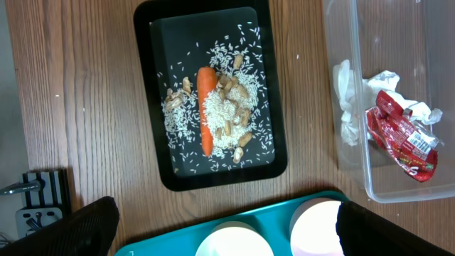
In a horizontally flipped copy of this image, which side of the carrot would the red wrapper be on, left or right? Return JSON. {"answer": "left"}
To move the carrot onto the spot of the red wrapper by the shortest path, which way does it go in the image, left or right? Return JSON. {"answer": "right"}
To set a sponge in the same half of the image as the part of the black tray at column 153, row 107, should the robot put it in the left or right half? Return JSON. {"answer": "left"}
